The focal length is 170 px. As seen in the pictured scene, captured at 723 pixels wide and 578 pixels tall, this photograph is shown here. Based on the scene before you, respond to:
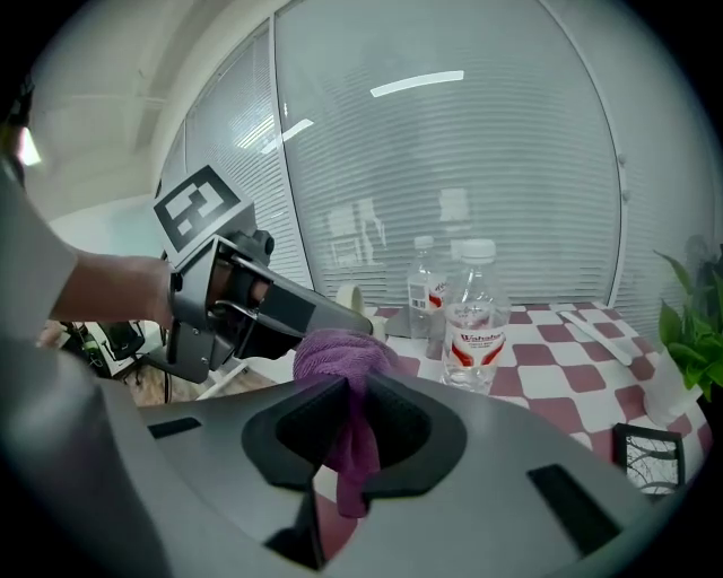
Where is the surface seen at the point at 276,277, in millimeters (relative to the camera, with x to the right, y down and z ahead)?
(-52, -5, 99)

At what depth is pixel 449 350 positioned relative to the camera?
162 mm

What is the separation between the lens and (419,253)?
0.281 metres

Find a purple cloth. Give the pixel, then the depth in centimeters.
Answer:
[346,359], 10.5 centimeters

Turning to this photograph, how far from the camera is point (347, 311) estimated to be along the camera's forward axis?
11.5 centimetres

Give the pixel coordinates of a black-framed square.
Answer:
(646, 458)

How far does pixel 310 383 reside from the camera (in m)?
0.085

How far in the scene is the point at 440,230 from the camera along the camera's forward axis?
44.0 cm

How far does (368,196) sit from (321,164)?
0.210m

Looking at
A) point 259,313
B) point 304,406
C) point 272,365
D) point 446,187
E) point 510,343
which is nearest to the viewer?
point 304,406

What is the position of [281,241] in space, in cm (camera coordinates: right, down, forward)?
(-32.7, -18.7, 65.9)

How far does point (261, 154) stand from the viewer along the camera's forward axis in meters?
0.546

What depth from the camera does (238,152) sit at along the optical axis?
58.3 centimetres

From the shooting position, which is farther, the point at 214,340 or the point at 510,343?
the point at 510,343

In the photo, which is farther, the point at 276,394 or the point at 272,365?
the point at 272,365

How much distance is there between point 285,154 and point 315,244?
37.0 cm

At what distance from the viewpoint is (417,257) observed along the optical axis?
11.32 inches

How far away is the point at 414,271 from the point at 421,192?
0.913 ft

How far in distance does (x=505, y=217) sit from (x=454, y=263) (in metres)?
0.191
